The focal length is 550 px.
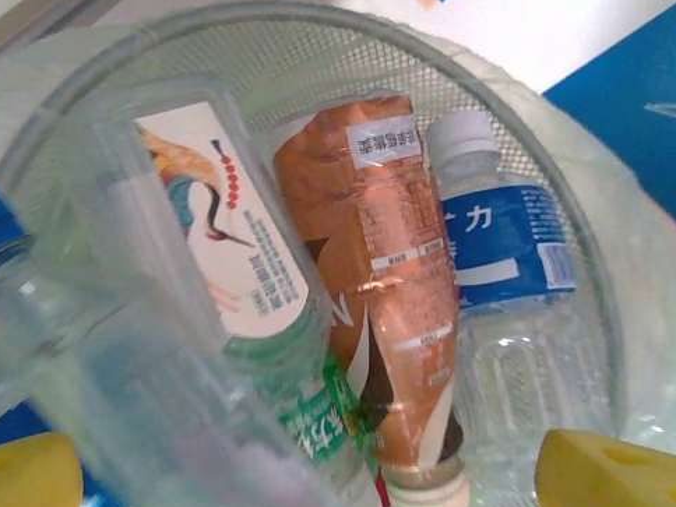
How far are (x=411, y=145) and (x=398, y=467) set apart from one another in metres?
0.115

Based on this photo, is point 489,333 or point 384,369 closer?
point 384,369

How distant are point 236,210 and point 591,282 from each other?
0.174m

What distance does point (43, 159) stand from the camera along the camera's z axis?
0.163 m

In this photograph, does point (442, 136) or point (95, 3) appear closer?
point (442, 136)

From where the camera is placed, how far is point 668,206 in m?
0.544

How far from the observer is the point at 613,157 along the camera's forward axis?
0.254 metres

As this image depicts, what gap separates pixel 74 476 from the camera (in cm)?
9.0

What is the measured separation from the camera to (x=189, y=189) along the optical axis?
0.548 feet

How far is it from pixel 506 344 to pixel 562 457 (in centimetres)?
12.9

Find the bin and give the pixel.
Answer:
(578, 201)

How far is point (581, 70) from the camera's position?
1.576 ft

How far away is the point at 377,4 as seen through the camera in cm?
52.6

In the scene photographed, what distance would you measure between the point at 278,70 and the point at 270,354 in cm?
13.6

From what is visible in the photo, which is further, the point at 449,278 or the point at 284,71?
the point at 284,71

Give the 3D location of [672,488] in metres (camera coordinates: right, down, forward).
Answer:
(0.042, 0.030, 0.072)

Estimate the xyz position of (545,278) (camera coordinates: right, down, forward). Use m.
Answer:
(0.079, 0.010, 0.216)

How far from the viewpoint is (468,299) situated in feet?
0.720
